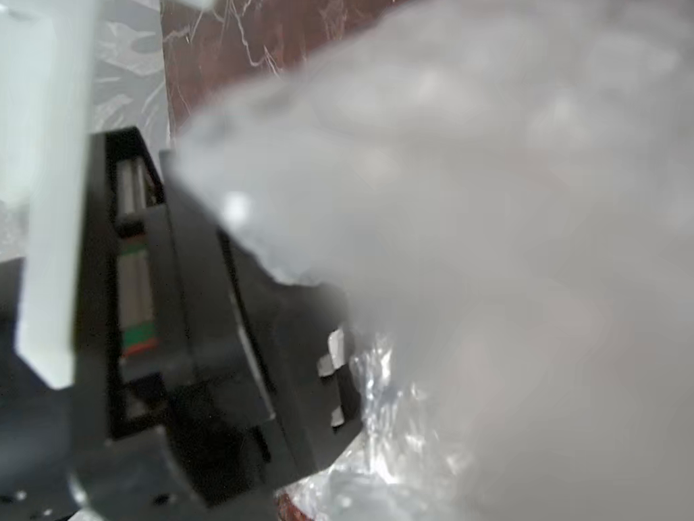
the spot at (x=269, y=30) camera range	354 mm
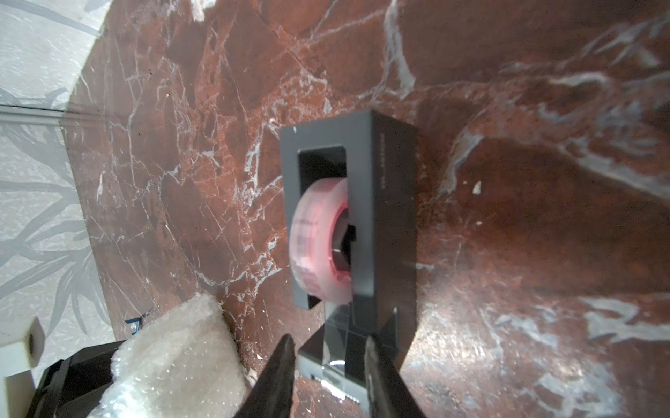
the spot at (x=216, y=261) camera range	260 mm
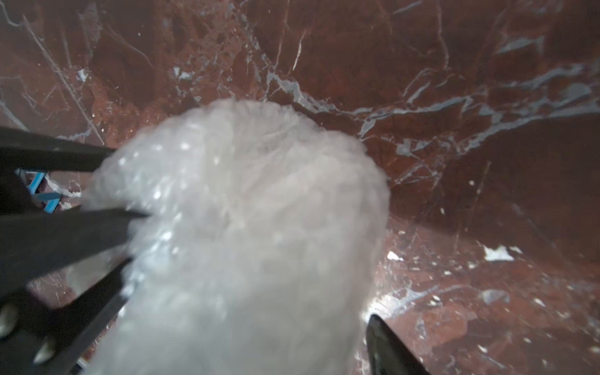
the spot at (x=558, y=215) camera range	114 mm
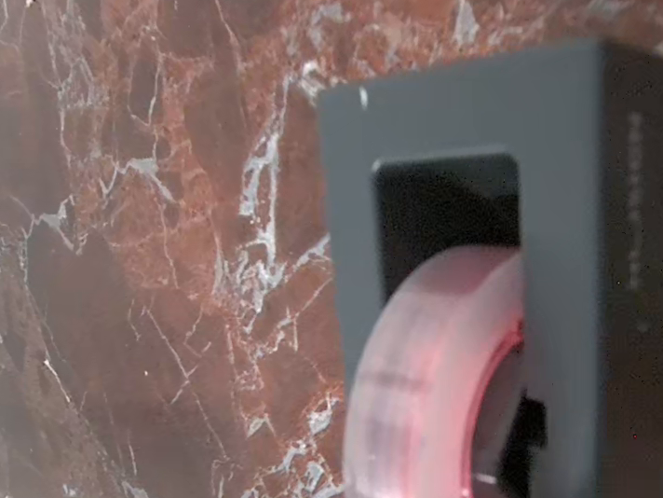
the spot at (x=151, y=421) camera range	278 mm
